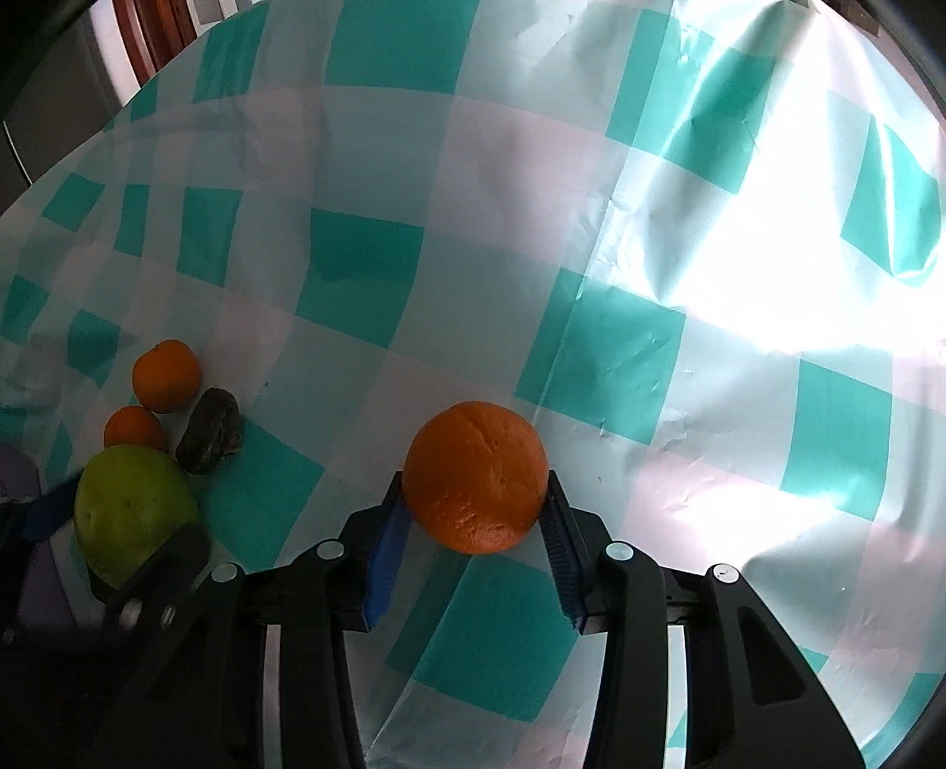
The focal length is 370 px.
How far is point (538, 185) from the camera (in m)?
0.118
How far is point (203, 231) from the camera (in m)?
0.157
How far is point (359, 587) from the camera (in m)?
0.069
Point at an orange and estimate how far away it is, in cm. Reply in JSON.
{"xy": [474, 481], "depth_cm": 9.5}
